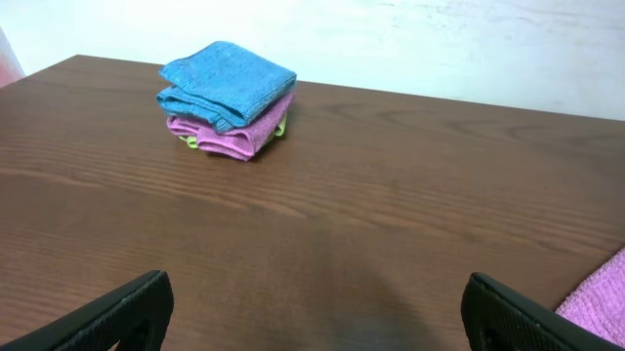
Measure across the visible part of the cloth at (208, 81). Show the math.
Physical span ≈ 13.0 cm
Opposite edges: (166, 65), (268, 105)
Apparent span = sqrt((268 - 166)^2 + (105 - 65)^2) = 110 px
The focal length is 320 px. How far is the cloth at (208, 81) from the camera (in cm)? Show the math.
Depth = focal length * physical span / apparent span = 320 * 13.0 / 110 = 37.8 cm
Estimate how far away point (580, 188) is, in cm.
40.2
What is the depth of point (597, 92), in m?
0.563
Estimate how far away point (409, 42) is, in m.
0.562
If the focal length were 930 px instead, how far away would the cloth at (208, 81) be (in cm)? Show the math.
Depth = focal length * physical span / apparent span = 930 * 13.0 / 110 = 109.9 cm
